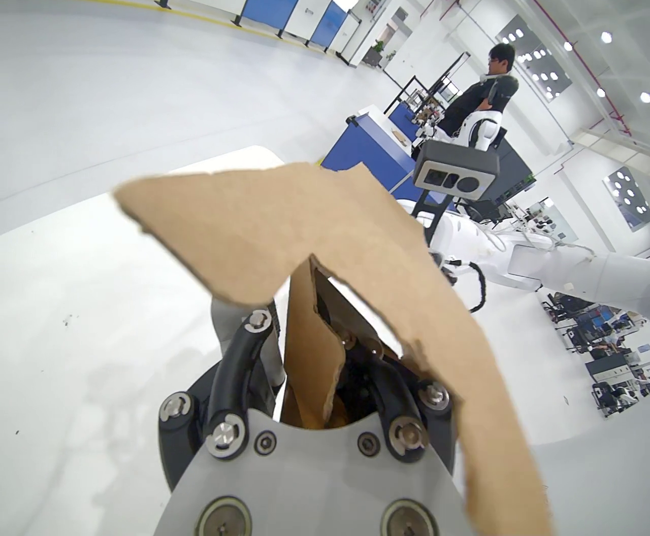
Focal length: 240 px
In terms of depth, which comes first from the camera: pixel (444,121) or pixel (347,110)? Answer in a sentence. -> It looks like pixel (444,121) is nearer.
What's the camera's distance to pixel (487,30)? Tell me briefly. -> About 4.7 meters.
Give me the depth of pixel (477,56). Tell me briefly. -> 5.0 meters or so.
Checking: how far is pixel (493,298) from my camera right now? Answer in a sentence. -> It's roughly 3.5 meters from the lens.
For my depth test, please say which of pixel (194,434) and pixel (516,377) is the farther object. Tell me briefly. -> Pixel (516,377), I'd say.
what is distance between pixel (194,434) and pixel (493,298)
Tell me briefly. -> Estimated: 4.3 meters.
